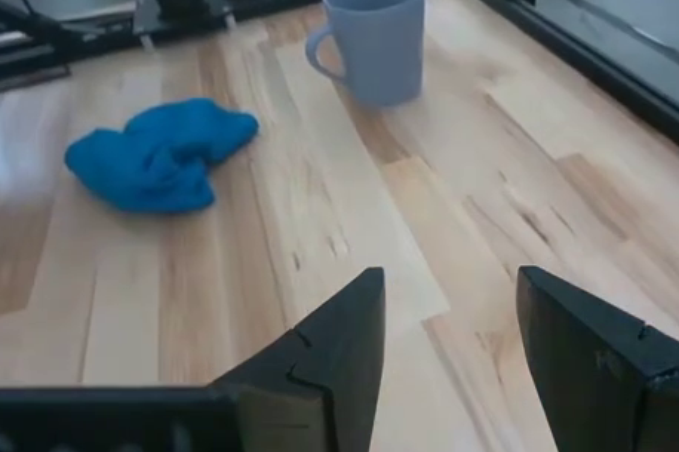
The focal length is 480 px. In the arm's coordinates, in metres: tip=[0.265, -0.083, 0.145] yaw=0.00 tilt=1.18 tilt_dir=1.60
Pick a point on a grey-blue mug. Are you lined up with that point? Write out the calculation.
Grey-blue mug: pixel (389, 49)
Spot straight below the gripper: below the picture
Gap right in the picture: about -0.031 m
Gap up in the picture: about 0.324 m
Picture right, in the arm's axes = (cos(yaw), sin(yaw)) = (cos(0.00), sin(0.00)) = (1.000, 0.000)
Picture up, in the arm's axes = (-sin(yaw), cos(yaw)) = (0.000, 1.000)
Move = gap right * picture right + gap up * picture up = -0.031 * (1.000, 0.000) + 0.324 * (0.000, 1.000) = (-0.031, 0.324) m
Target = tip + move = (0.265, -0.083) + (-0.031, 0.324) = (0.234, 0.241) m
Distance to move = sqrt((-0.031)^2 + 0.324^2) = 0.325 m
Lined up (within 0.02 m)? 0.325 >= 0.02, so no
